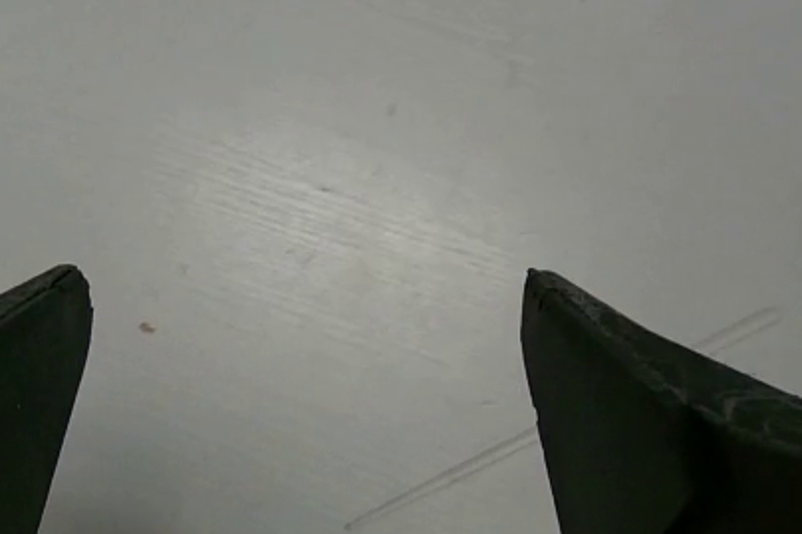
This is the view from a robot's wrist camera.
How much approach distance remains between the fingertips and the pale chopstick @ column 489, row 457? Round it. 5 centimetres
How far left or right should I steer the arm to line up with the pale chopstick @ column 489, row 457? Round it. right by 8 centimetres
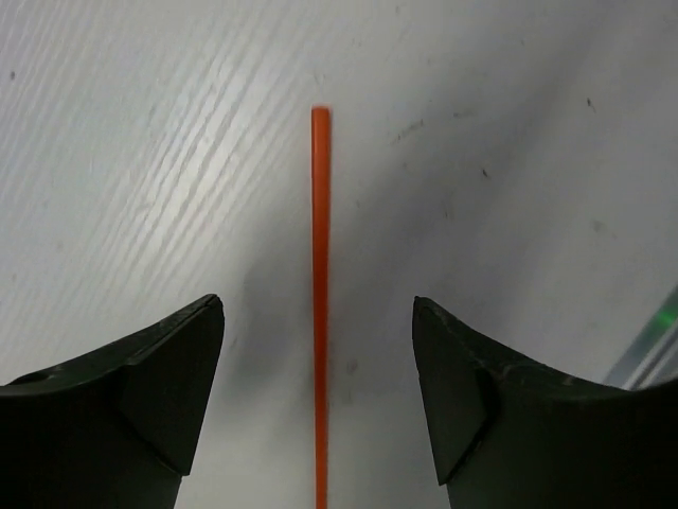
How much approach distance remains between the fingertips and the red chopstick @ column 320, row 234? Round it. 3 centimetres
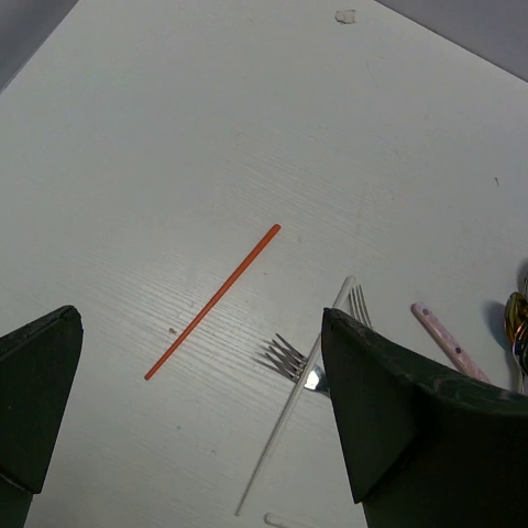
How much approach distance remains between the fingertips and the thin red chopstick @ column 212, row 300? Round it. 14 centimetres
